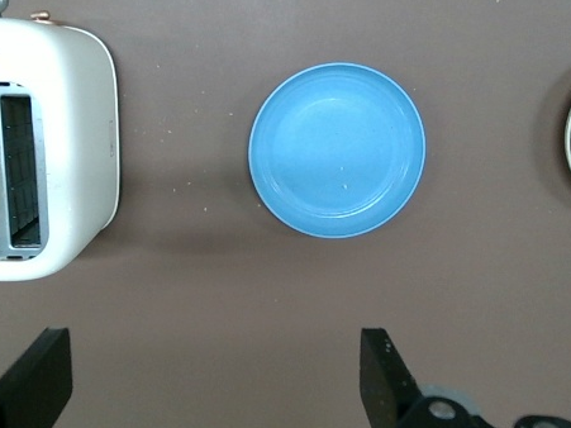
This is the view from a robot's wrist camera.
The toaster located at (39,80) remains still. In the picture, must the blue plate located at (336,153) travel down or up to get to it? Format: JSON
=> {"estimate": "up"}
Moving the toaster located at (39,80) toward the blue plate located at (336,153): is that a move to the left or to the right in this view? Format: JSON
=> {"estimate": "right"}
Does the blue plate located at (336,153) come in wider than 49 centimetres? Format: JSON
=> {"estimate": false}
